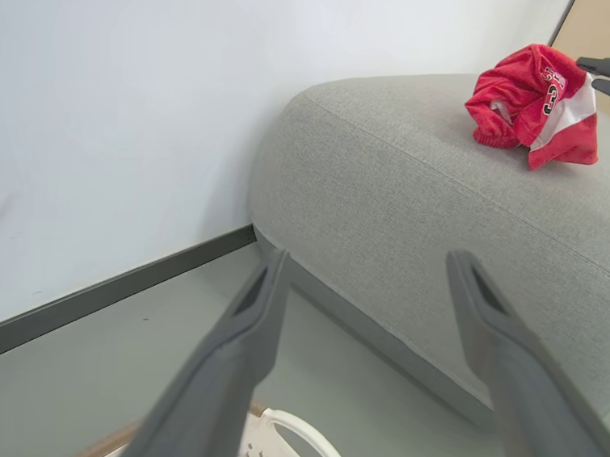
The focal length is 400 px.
Input: What's the distance to pixel (166, 236) from the camera position?
[a] 0.61 m
[b] 2.34 m
[c] 1.20 m
Output: a
Input: farther from camera: pixel (205, 387) than pixel (407, 368)?
[a] Yes
[b] No
Output: b
Input: checking depth order, pixel (183, 102) or pixel (228, 212) nearer the camera?
[a] pixel (183, 102)
[b] pixel (228, 212)
Output: a
Input: distance camera pixel (43, 293)
[a] 0.26 m
[b] 0.52 m
Output: b
Input: Estimate the distance that separates pixel (166, 236) and pixel (407, 368).
[a] 0.39 m
[b] 0.75 m
Output: a
Input: Please tell me the depth of pixel (56, 210) as seen from the camera.
[a] 0.24 m
[b] 0.47 m
Output: b
Input: What's the distance between pixel (56, 210) and pixel (43, 293)?
[a] 0.25 m
[b] 0.12 m
[c] 1.10 m
[d] 0.52 m
Output: b
